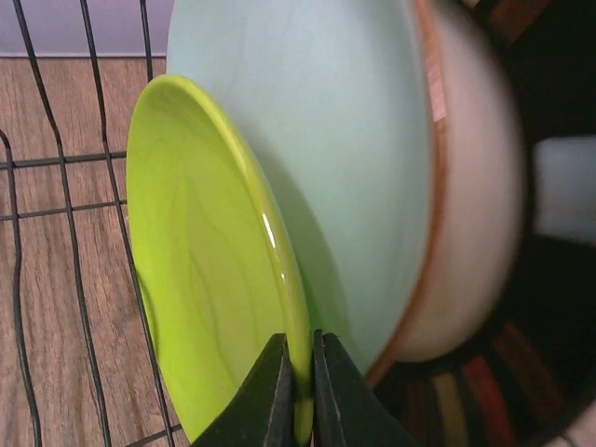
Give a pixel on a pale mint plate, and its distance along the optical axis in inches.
317,141, 4.4 inches
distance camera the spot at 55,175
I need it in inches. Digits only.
9.6
